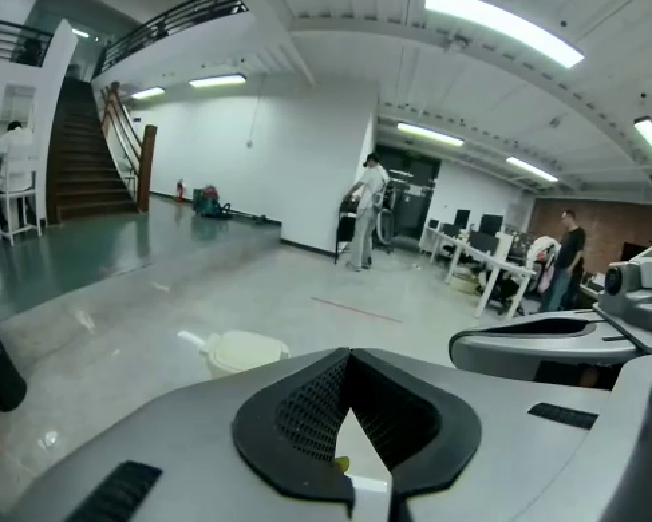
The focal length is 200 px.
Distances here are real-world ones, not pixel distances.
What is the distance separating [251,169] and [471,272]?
156.12 inches

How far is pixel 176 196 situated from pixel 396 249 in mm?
5085

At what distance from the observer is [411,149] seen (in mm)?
4172

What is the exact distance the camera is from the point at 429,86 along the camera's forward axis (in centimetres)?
205.1

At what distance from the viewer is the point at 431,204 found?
444.7 cm

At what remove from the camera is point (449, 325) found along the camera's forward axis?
1771 mm

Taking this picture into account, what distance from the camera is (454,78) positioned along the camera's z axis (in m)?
1.68

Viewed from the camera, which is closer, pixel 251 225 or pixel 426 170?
pixel 251 225

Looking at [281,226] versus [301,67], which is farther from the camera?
[281,226]

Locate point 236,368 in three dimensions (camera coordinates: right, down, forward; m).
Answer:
(-0.291, 0.345, 0.590)

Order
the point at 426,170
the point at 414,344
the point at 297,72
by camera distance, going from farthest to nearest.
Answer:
the point at 426,170 → the point at 297,72 → the point at 414,344

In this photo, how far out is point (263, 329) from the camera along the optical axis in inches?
53.03

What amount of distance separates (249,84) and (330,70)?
58.73 inches

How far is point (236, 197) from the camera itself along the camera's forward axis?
332.1 centimetres

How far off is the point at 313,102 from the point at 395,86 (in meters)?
1.27

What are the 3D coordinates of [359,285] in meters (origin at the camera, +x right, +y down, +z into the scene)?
(0.394, 0.296, 2.364)

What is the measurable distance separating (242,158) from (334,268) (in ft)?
7.94

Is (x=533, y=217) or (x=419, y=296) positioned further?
(x=533, y=217)

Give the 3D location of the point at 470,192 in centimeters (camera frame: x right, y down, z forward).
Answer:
(357.7, -170.9, 414.3)

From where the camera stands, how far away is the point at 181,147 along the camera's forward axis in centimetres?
332.3

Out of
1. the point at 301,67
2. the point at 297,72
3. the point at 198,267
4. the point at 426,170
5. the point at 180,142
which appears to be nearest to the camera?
the point at 198,267

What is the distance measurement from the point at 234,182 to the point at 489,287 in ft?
13.41

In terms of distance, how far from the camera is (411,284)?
2.72 metres
